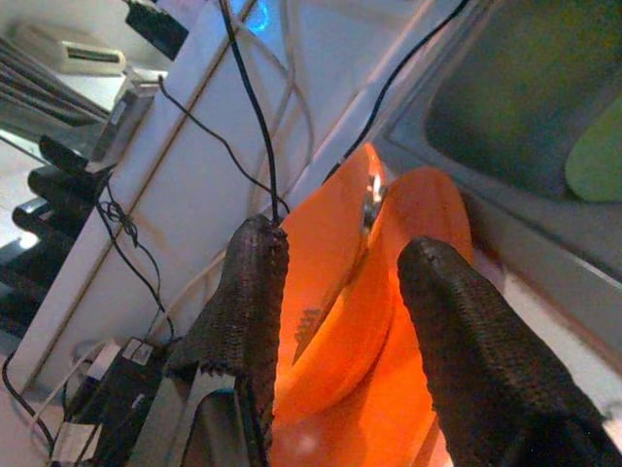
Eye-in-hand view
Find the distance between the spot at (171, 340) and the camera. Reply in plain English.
It's roughly 582 millimeters from the lens.
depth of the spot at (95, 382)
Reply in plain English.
532 millimeters from the camera.
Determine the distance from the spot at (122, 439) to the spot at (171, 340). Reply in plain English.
Around 137 millimeters, point to point.
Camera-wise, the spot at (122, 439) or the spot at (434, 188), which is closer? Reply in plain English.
It's the spot at (434, 188).
